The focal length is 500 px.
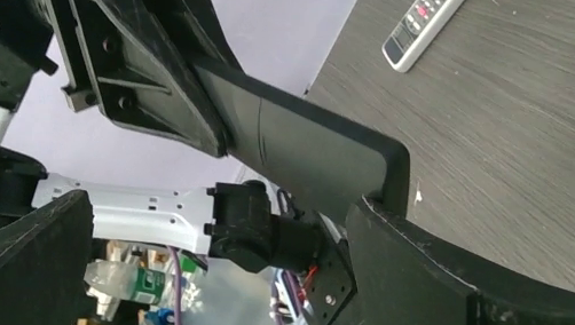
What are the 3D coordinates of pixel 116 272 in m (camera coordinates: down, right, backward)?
(0.207, -0.321, -0.904)

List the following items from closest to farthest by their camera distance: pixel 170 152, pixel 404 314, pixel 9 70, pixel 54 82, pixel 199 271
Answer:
pixel 404 314, pixel 9 70, pixel 54 82, pixel 170 152, pixel 199 271

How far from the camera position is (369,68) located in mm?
645

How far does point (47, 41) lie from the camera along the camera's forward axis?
1.043 ft

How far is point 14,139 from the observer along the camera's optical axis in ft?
2.468

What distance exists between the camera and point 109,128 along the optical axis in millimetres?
793

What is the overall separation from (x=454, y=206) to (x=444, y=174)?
3.5 centimetres

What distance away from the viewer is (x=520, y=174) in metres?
0.414

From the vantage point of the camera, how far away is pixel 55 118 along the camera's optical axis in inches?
29.77

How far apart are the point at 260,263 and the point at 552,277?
284 millimetres

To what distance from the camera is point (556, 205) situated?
38.1 cm

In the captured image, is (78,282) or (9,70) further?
(9,70)

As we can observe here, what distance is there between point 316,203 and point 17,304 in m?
0.103

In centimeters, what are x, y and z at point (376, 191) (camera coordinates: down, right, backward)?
(0.8, 2.5, -14.8)

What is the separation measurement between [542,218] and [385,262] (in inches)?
12.50

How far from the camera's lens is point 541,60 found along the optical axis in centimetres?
42.6

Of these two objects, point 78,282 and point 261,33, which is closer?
point 78,282

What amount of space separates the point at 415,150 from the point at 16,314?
47.7cm

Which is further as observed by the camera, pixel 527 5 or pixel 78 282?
pixel 527 5

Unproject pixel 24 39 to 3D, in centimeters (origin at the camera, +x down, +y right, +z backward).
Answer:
(-8.1, -17.3, -30.4)

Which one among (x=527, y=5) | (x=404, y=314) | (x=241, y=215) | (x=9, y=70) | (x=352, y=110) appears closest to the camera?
(x=404, y=314)

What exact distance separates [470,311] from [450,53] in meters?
0.483

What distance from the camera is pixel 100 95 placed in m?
0.233
